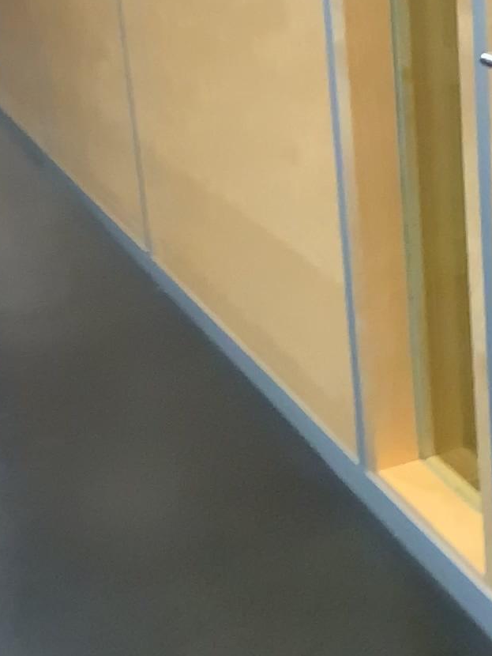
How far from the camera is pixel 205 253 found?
11.2 feet

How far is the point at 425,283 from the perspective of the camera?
2.50 metres

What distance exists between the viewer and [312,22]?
2.39m

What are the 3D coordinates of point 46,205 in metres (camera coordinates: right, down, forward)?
(-0.78, -0.48, 4.88)

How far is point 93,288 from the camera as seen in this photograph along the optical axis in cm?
403

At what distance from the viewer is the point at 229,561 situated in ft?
8.33

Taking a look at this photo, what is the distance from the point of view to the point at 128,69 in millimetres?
3762

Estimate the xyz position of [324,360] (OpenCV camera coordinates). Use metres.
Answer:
(0.17, 0.07, 2.75)

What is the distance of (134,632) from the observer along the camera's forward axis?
235 centimetres

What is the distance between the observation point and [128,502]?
9.14 feet

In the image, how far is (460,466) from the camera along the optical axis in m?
2.47

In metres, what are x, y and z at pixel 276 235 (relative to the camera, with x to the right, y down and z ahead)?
(0.07, -0.21, 2.86)
